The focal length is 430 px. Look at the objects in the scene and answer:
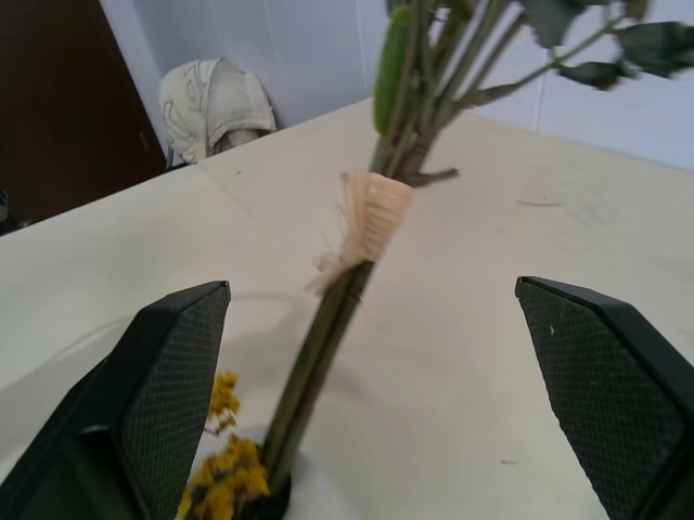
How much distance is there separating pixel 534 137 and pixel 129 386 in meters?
0.648

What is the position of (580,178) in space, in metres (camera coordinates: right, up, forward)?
(0.282, 0.095, 0.501)

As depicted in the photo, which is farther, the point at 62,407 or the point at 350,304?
the point at 350,304

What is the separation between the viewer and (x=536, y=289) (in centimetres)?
9.4

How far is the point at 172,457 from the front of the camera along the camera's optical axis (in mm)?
69

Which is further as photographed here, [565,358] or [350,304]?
[350,304]

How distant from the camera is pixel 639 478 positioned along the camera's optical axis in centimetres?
6.3

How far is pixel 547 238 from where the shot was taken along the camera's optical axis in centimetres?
42.1

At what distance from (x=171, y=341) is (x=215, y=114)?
1.199 m

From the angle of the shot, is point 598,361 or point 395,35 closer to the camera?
point 598,361

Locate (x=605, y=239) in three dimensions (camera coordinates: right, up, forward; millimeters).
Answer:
(253, 18, 408)

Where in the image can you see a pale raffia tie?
(369,222)

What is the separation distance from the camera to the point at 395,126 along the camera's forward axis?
4.74 inches

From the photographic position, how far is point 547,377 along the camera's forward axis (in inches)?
3.52

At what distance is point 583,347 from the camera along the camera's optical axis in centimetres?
7.7

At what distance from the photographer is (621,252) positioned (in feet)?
1.277

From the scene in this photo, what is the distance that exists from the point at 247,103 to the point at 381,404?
3.451 ft

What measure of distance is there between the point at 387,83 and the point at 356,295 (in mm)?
65
